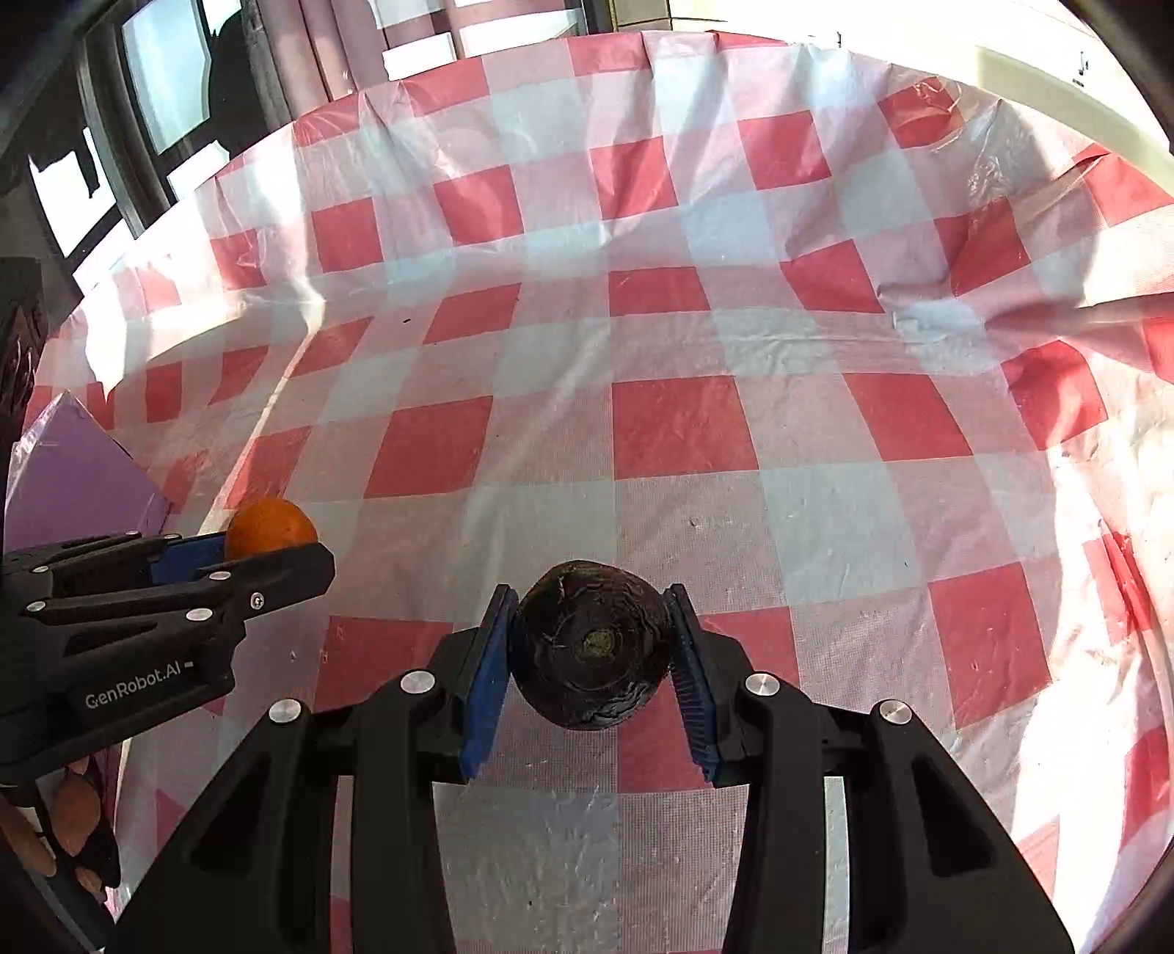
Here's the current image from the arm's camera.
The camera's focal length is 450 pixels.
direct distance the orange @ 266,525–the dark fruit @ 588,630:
11 cm.
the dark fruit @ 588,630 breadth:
4 cm.
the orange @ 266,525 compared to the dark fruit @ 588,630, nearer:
The dark fruit.
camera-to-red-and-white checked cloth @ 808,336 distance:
21 cm.
